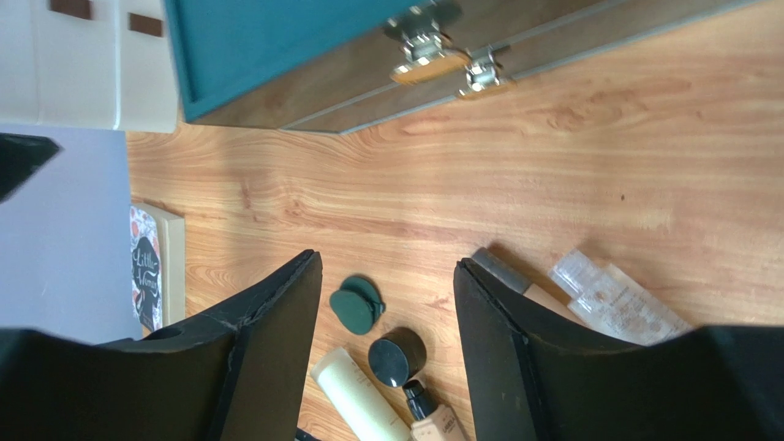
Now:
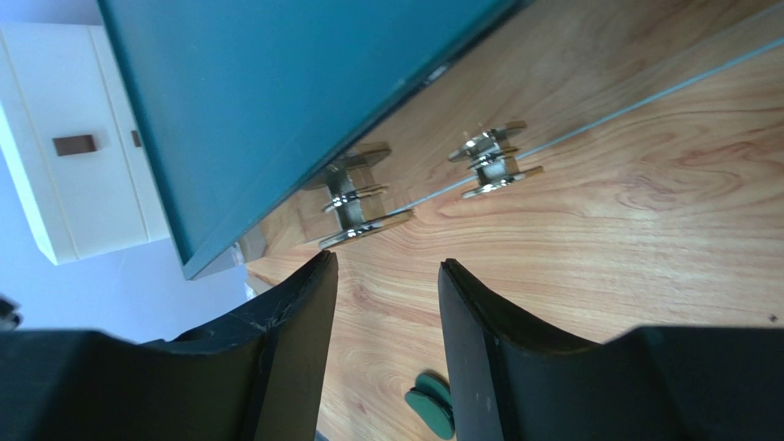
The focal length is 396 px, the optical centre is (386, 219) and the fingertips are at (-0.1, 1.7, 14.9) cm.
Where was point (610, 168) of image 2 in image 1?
[548, 101]
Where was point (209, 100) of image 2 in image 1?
out of view
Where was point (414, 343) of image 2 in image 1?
[346, 251]
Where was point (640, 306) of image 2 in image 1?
[549, 197]
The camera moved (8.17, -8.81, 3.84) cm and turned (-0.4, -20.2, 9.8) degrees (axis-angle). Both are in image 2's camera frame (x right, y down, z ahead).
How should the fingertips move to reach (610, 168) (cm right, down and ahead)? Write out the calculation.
Match in image 1: (548, 101)
Lens distortion: small
Without the rotation = (548, 101) rotated by (0.4, 20.2, -9.8) degrees = (716, 23)
Parallax in y = 23 - 168 = -145 px
Pixels from centre = 23 - 219 = -196 px
Depth = (focal length * move down - pixels from centre * move ahead) / parallax = (396 * (-8.81) - (-196) * 3.84) / (-145) = (-3488.76 - (-752.64)) / (-145) = -2736.12 / (-145) = 18.9 cm
Right of the camera = (x - centre x) * depth / focal length = (610 - 386) * 18.9 / 396 = 10.7 cm
Down from the camera = (y - centre y) * depth / focal length = (168 - 219) * 18.9 / 396 = -2.4 cm
Offset = (right, down, depth) - fingertips = (10.7, -2.4, 18.9) - (-0.1, 1.7, 14.9) = (10.8, -4.1, 4.0) cm
Between the fingers? no
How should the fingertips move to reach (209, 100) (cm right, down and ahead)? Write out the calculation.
Match in image 1: out of view, so can't triangulate
Estimated depth ~ 16.2 cm
Right of the camera = (x - centre x) * depth / focal length = (209 - 386) * 16.2 / 396 = -7.2 cm
Down from the camera = (y - centre y) * depth / focal length = (100 - 219) * 16.2 / 396 = -4.9 cm
Offset = (right, down, depth) - fingertips = (-7.2, -4.9, 16.2) - (-0.1, 1.7, 14.9) = (-7.1, -6.6, 1.3) cm
Between the fingers? no
